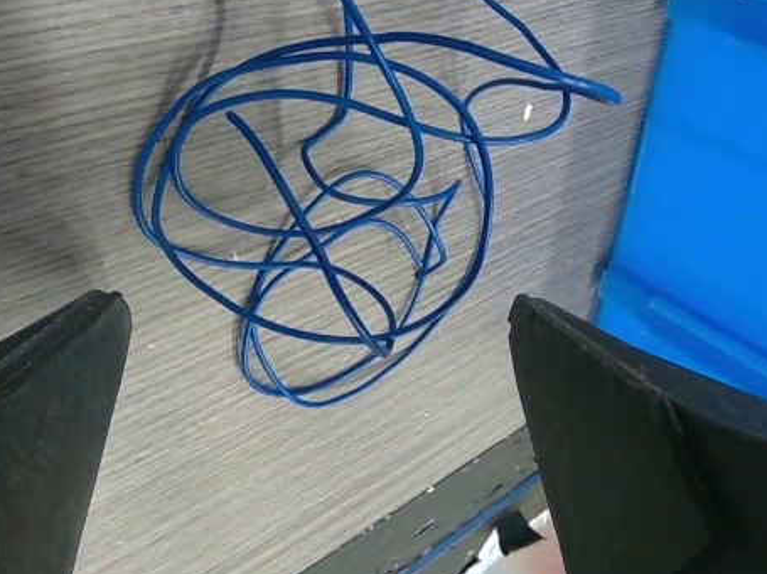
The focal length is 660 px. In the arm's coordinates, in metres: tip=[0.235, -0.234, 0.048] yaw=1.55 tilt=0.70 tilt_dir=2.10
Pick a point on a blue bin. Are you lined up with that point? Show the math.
Blue bin: at (737, 278)
Where the gripper would land if it went straight down: (237, 235)
Error right in the image ≈ 0.189 m
Error up in the image ≈ -0.059 m
Image right, in the arm's axes = (cos(yaw), sin(yaw)) = (cos(1.55), sin(1.55)) = (0.021, 1.000)
Image up, in the arm's axes = (-sin(yaw), cos(yaw)) = (-1.000, 0.021)
Move = error right * image right + error up * image up = 0.189 * (0.021, 1.000) + (-0.059) * (-1.000, 0.021) = (0.063, 0.188) m
New position = tip + move = (0.235, -0.234) + (0.063, 0.188) = (0.298, -0.046) m
Length of the move = sqrt(0.063^2 + 0.188^2) = 0.198 m
Lined up (within 0.02 m)? 0.198 >= 0.02, so no
